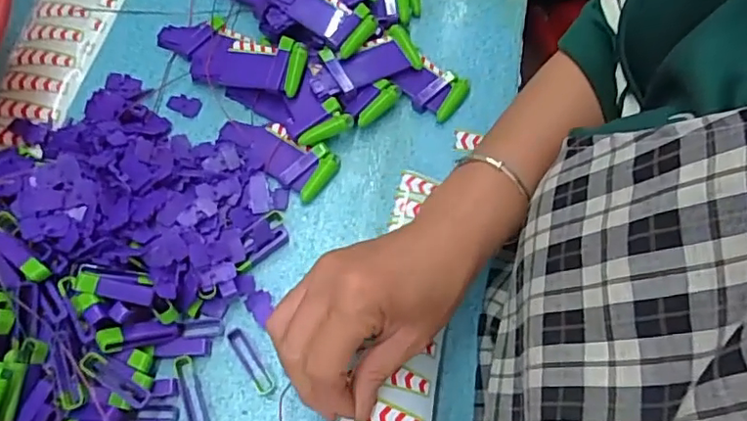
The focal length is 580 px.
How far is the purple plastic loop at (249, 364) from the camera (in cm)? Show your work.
Endpoints: (232, 329), (271, 394)
Physical span: about 4.9 cm
Span in pixels = sqrt((271 - 232)^2 + (394 - 329)^2) = 76 px
Depth = focal length * physical span / span in pixels = 580 * 4.9 / 76 = 37.4 cm
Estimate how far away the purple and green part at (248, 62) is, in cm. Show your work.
Endpoints: (198, 52), (305, 69)
Physical span: about 8.5 cm
Span in pixels = sqrt((305 - 198)^2 + (69 - 52)^2) = 108 px
Depth = focal length * physical span / span in pixels = 580 * 8.5 / 108 = 45.6 cm
